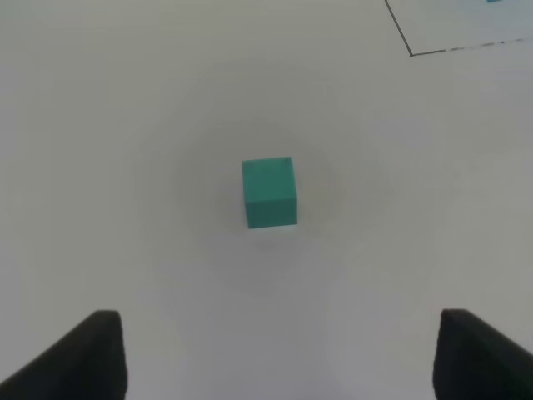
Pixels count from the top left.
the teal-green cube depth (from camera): 38 centimeters
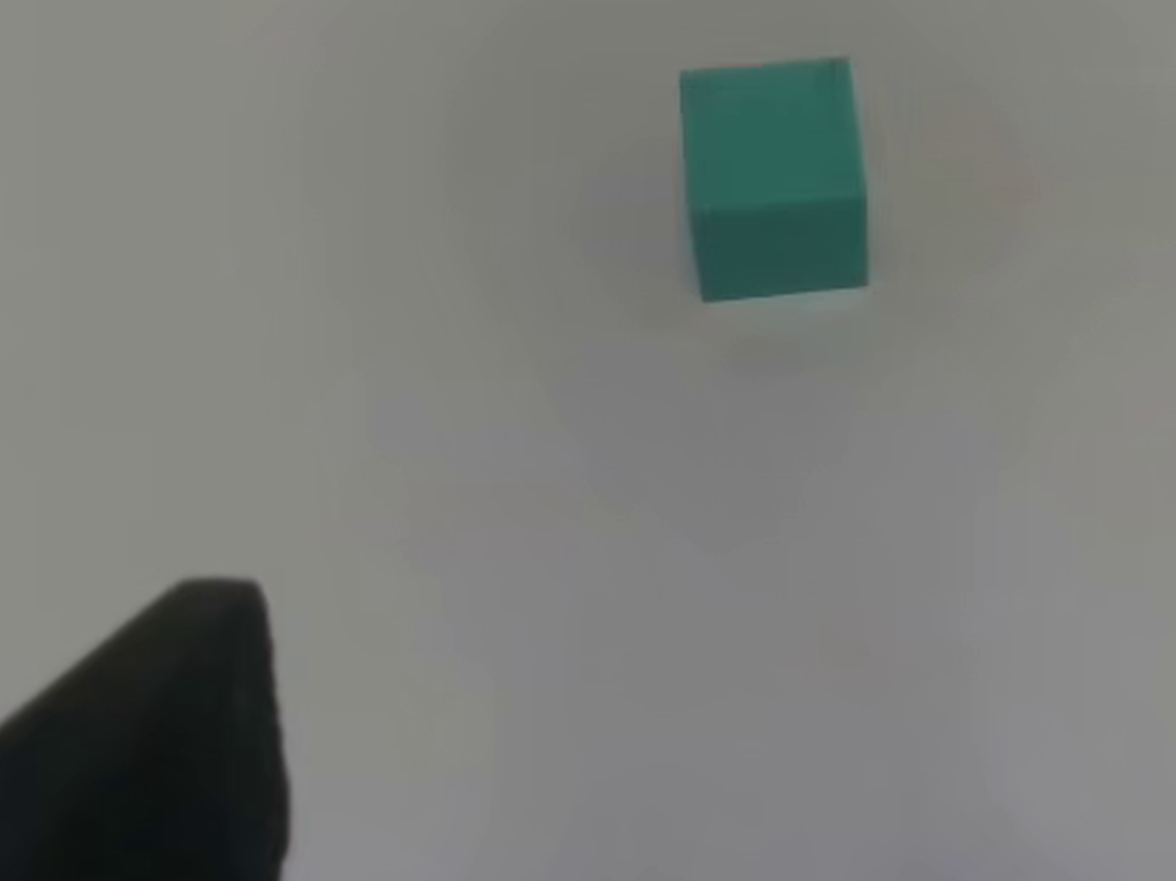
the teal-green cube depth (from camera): 38 centimeters
